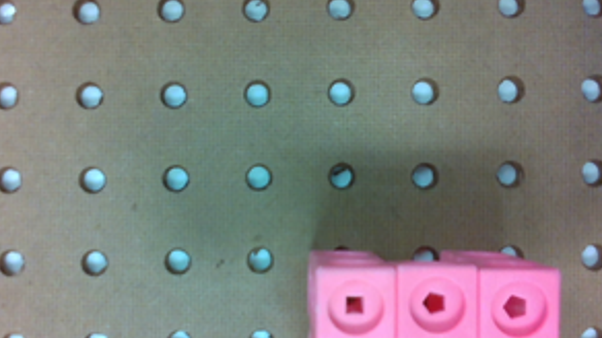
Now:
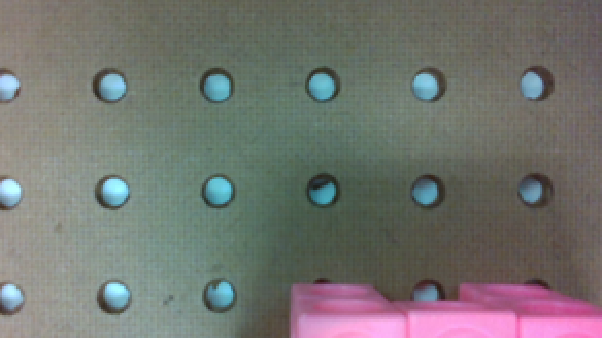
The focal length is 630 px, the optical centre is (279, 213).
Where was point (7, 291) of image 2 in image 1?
[93, 257]
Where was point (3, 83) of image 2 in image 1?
[89, 93]
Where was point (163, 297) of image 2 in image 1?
[216, 261]
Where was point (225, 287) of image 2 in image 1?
[264, 253]
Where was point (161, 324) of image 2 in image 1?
[215, 282]
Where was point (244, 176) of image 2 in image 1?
[279, 165]
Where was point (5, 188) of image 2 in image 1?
[92, 176]
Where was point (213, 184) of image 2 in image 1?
[254, 172]
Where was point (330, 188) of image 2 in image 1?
[347, 174]
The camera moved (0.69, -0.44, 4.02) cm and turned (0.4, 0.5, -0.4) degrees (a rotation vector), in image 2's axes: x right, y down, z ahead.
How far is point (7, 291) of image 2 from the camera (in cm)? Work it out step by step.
Match in image 1: (93, 257)
Lens distortion: small
Corrected for the turn = (93, 257) rotated by (-0.4, -0.5, 0.4) degrees = (87, 260)
Shift in x = 87 − 7 = 80 px
Pixels from centre = 87 − 279 = -192 px
Depth = (focal length × move right − pixels from centre × move ahead) / shift = (630 × 0.69 − (-192) × 4.02) / 80 = (434.7 − (-771.84)) / 80 = 1206.54 / 80 = 15.1 cm
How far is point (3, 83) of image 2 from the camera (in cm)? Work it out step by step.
Match in image 1: (89, 93)
Lens distortion: small
Corrected for the turn = (89, 93) rotated by (-0.4, -0.5, 0.4) degrees = (84, 96)
Shift in x = 84 − 3 = 81 px
Pixels from centre = 84 − 279 = -195 px
Depth = (focal length × move right − pixels from centre × move ahead) / shift = (630 × 0.69 − (-195) × 4.02) / 81 = (434.7 − (-783.9)) / 81 = 1218.6 / 81 = 15.0 cm
